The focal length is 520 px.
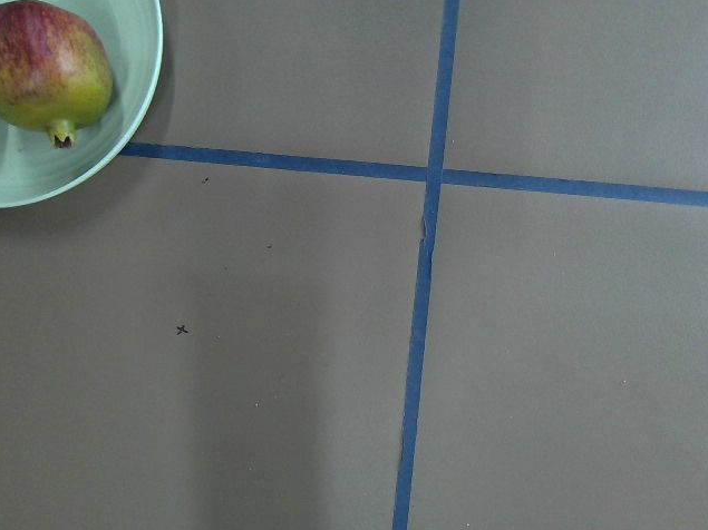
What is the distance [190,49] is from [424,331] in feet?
0.846

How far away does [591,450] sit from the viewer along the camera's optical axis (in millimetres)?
359

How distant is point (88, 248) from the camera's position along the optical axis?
366 mm

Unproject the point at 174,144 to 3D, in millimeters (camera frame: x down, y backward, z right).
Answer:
(-85, -364, -127)

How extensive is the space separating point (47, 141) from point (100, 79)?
0.076m

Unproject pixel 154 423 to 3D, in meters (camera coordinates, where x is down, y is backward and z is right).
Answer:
(0.113, -0.366, -0.142)

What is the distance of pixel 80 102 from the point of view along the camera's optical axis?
1.028 feet

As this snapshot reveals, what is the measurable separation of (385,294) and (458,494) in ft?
0.491

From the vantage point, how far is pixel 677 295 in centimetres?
35.6

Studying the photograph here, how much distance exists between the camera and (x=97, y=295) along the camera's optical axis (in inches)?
14.42

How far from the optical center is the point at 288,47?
36.1cm

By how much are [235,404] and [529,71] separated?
0.311 meters

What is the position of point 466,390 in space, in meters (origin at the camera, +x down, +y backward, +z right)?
(0.088, -0.360, 0.079)

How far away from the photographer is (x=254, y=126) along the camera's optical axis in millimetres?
362

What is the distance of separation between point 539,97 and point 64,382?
1.281 feet

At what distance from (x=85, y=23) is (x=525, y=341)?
35.3 centimetres

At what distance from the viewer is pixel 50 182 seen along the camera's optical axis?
1.136 ft

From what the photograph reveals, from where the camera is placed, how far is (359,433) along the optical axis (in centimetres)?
36.3
